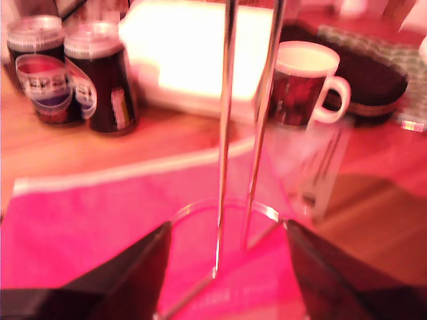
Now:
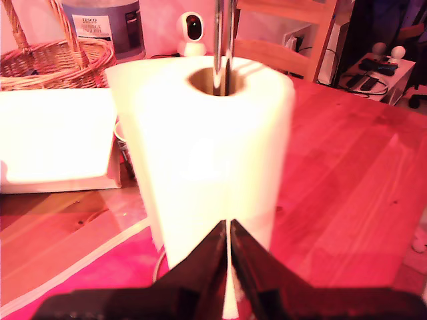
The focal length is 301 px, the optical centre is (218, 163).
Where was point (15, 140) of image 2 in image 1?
[171, 49]
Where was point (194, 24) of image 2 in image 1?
out of view
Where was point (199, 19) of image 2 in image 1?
out of view
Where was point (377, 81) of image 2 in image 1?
out of view
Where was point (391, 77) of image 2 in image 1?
out of view
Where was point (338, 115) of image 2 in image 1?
out of view
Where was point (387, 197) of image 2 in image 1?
out of view
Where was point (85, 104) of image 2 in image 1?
[242, 26]
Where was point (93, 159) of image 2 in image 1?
[241, 79]
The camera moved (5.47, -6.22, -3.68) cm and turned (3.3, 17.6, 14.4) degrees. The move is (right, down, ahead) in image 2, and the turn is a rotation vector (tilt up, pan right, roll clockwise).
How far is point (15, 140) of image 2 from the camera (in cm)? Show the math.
In image 1: (171, 49)
Lens distortion: small
Corrected for the turn = (171, 49) rotated by (-3.3, -17.6, -14.4) degrees = (42, 85)
Parallax in y = 85 - 140 = -55 px
Pixels from centre = 85 - 163 = -78 px
Depth = (focal length * move down - pixels from centre * move ahead) / parallax = (301 * (-6.22) - (-78) * (-3.68)) / (-55) = (-1872.22 - 287.04) / (-55) = -2159.26 / (-55) = 39.3 cm
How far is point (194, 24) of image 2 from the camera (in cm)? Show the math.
In image 1: out of view, so can't triangulate
Depth ≈ 80.2 cm
